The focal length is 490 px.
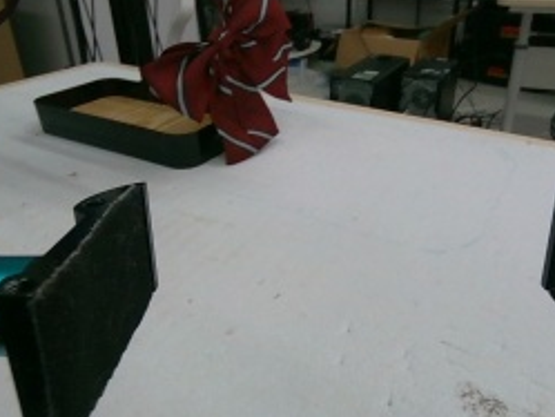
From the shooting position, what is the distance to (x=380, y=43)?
248.7cm

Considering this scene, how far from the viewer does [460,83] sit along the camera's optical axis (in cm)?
262.1

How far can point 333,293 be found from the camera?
253mm

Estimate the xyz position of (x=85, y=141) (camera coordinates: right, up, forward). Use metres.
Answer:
(-0.172, 0.060, 0.440)

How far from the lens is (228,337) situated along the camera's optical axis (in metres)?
0.229

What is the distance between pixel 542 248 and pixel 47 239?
0.983 ft

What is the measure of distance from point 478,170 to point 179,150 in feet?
0.760

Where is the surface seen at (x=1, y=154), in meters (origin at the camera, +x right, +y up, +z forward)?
(-0.240, 0.047, 0.428)

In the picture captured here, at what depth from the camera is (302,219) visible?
0.316 m

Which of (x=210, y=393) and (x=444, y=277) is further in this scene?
(x=444, y=277)

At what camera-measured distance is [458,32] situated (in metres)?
2.585

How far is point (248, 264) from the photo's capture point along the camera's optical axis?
0.278 meters

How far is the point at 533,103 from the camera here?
7.746ft

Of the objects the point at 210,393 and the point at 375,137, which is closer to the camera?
the point at 210,393

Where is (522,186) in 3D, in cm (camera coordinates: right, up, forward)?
(17.7, 1.6, 34.1)

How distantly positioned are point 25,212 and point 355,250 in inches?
8.90

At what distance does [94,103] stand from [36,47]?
2053 mm

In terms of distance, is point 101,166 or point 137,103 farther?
point 137,103

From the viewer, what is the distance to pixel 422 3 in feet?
9.557

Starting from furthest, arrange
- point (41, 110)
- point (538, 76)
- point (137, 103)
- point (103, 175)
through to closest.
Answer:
point (538, 76) → point (137, 103) → point (41, 110) → point (103, 175)

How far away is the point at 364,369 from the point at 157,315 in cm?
10.4

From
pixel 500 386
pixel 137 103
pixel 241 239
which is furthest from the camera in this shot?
pixel 137 103

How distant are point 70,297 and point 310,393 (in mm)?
152
